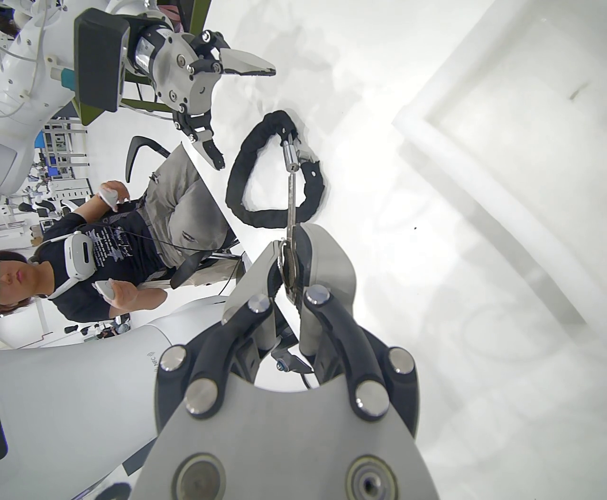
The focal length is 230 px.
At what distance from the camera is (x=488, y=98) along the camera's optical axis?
17.7 centimetres

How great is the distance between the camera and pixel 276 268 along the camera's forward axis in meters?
0.106

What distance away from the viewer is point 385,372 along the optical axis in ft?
0.219

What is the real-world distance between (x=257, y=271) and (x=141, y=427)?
46.7cm

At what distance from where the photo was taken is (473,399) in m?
0.248

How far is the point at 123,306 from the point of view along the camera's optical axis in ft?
2.501

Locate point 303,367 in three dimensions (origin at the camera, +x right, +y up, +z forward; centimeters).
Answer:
(3.3, -51.9, 92.3)

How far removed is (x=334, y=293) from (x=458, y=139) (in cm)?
21.0

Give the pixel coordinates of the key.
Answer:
(290, 199)

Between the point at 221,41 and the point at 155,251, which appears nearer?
the point at 221,41

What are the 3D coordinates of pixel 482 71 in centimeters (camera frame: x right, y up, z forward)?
(16.0, 14.6, 17.5)

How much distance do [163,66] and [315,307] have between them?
0.996 feet

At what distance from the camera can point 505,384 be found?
22.2cm

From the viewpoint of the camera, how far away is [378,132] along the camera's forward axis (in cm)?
25.9

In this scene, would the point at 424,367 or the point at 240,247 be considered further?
the point at 240,247

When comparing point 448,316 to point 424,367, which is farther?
point 424,367

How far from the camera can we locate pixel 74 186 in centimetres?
467.4

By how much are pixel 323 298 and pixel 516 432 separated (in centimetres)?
33.8
